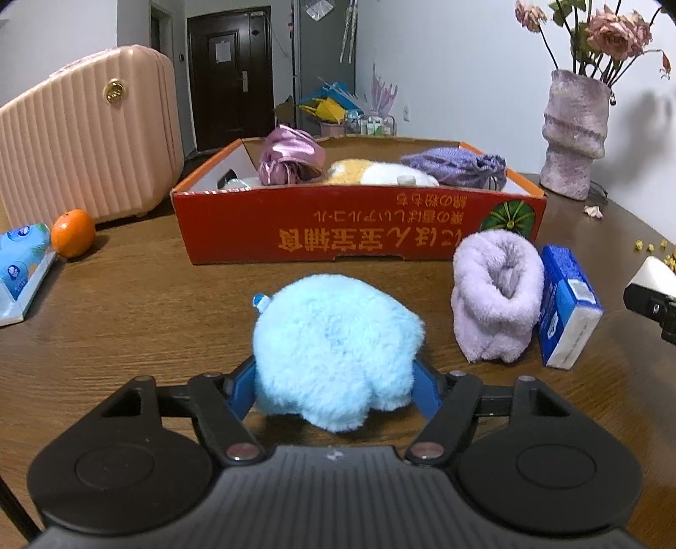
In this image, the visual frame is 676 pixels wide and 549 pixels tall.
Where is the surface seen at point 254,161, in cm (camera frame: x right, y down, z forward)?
(-11.8, -17.5, 42.3)

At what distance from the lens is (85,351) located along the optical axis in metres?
0.177

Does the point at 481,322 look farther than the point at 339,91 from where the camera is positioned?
No

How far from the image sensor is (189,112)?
3.685m

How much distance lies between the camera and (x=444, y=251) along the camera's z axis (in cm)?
26.2

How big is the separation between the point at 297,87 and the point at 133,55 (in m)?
2.636

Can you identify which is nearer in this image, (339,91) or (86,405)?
(86,405)

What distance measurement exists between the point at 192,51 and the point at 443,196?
478.2 centimetres

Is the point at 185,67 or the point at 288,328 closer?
the point at 288,328

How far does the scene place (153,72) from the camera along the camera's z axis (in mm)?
273

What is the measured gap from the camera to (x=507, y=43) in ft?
2.328

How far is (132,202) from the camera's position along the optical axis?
13.22 inches

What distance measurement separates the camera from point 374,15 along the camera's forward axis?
171.1cm

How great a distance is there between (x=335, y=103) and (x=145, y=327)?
248.5 cm

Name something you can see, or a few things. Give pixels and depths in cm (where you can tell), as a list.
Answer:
- pale blue tissue packet [21, 266]
- desk [127, 321]: 20.6 cm
- yellow-and-white plush [372, 173]: 26.0 cm
- purple drawstring bag [456, 167]: 30.9 cm
- blue tissue pack [568, 308]: 14.5 cm
- pink suitcase [85, 139]: 26.7 cm

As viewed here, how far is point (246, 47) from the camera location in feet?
10.969

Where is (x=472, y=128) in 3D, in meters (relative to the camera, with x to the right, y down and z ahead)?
(0.540, -0.608, 1.058)

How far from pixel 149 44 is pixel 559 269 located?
141.50 inches
